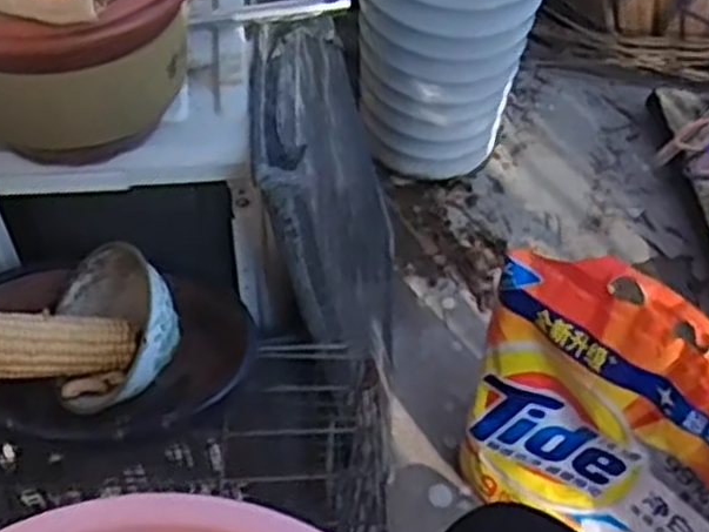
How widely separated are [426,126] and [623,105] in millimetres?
414

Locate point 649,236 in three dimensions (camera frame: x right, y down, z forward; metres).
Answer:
(0.436, -0.044, 1.343)

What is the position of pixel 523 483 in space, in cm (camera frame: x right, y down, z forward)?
(18.5, 23.6, 100.9)

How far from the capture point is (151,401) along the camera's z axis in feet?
2.248

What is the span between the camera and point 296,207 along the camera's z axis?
0.672m

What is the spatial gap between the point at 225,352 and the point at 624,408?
394 millimetres

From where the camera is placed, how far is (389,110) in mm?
1284

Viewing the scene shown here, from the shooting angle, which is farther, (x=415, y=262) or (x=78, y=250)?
(x=415, y=262)

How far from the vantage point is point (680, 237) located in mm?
1321

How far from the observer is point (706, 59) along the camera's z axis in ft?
4.882

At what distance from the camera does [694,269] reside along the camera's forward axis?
1.290 meters

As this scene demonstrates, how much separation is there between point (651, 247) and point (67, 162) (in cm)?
93.9

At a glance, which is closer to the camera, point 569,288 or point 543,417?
point 569,288

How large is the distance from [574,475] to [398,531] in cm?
22.2

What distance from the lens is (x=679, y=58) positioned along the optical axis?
149.7 cm

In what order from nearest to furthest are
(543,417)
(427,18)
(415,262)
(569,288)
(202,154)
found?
(202,154) → (569,288) → (543,417) → (427,18) → (415,262)

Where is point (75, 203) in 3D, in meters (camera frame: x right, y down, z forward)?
(-0.209, -0.047, 0.695)

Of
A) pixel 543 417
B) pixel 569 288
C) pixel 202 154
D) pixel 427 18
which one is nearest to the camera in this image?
pixel 202 154

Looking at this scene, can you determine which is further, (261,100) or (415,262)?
(415,262)

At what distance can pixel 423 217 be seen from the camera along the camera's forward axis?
133.8 cm

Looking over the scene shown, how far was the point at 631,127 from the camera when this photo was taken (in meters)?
1.455

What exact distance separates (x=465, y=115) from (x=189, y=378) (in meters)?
0.722

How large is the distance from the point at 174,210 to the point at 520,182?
0.793 m
